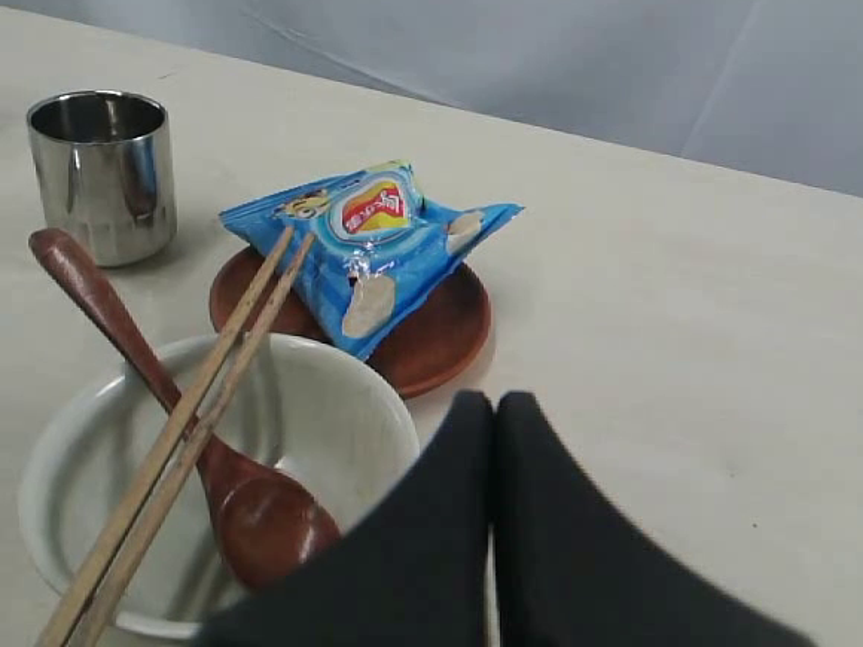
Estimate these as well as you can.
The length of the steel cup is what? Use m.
0.098
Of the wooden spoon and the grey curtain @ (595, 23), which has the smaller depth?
wooden spoon
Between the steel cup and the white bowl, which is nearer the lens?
white bowl
